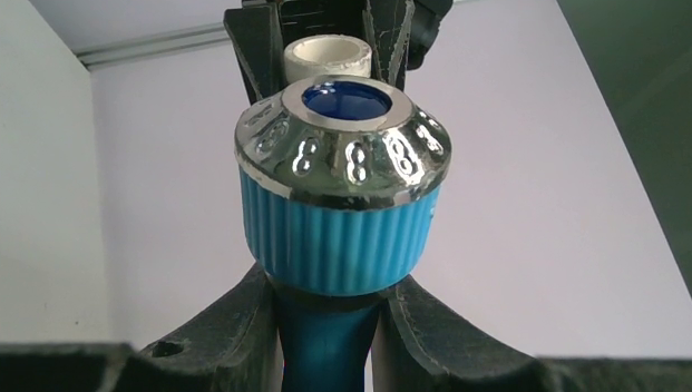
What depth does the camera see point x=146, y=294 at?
From the lens, point x=146, y=294 is about 771 mm away.
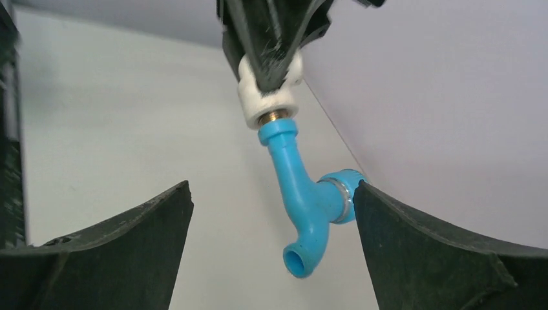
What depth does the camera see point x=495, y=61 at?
From the lens, point x=495, y=61 is about 557 mm away.
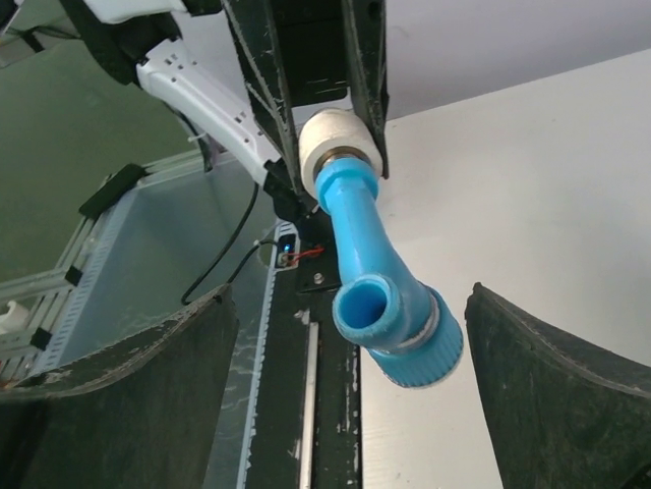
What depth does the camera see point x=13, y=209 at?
From the lens, point x=13, y=209 is about 1395 mm away.
